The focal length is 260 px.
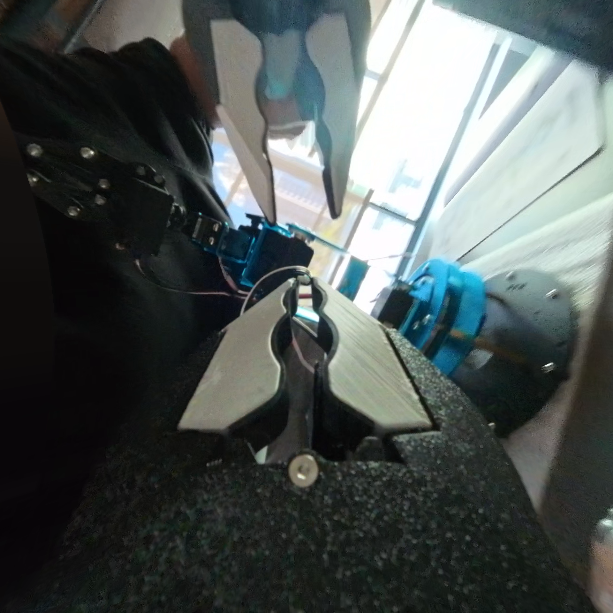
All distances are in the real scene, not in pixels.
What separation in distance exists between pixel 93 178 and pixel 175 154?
0.181 meters

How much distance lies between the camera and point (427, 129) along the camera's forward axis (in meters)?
2.398

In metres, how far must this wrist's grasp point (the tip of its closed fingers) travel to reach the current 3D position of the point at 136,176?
0.124

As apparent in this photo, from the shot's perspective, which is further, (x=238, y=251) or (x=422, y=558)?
(x=238, y=251)

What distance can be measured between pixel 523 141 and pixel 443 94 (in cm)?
293.3

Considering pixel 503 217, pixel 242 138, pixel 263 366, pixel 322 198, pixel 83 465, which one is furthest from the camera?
pixel 322 198

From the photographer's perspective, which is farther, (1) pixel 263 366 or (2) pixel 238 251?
(2) pixel 238 251

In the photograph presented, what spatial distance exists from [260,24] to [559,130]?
333 millimetres

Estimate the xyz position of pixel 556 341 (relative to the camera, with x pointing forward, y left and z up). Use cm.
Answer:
(16.3, -15.9, -2.2)

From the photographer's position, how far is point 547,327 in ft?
0.571

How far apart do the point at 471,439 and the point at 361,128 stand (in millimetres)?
2891

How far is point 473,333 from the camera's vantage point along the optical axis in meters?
0.175

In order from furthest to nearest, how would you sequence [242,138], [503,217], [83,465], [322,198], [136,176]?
[322,198], [503,217], [83,465], [136,176], [242,138]

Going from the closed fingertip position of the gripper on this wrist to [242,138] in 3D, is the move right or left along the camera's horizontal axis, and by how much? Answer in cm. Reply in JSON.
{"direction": "left", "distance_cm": 3.3}

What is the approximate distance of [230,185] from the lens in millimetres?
2496

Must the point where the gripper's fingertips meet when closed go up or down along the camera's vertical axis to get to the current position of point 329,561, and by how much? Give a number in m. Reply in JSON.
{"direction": "down", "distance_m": 0.055}

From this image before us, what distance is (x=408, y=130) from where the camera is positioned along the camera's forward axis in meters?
2.399

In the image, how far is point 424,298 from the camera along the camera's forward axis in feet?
0.683

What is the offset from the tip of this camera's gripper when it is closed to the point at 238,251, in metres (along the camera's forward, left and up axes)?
(0.053, 0.054, 0.029)

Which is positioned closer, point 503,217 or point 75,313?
point 75,313

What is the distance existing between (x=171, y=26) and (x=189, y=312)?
119.53 inches

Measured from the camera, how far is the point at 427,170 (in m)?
2.345

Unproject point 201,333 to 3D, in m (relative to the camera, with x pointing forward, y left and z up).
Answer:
(0.292, 0.119, -0.031)

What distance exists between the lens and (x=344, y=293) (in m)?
0.197

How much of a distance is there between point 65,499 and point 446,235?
1.872 ft

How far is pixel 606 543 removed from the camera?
112mm

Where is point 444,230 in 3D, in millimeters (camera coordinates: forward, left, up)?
(490, -264, 146)
